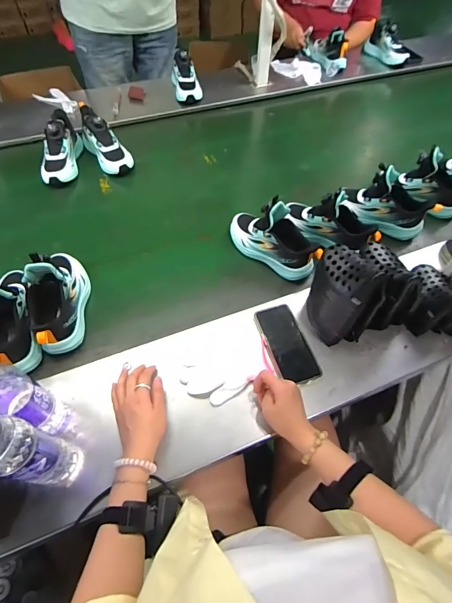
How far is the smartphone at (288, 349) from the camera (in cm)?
62.0
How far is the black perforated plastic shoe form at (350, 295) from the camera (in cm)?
58.6
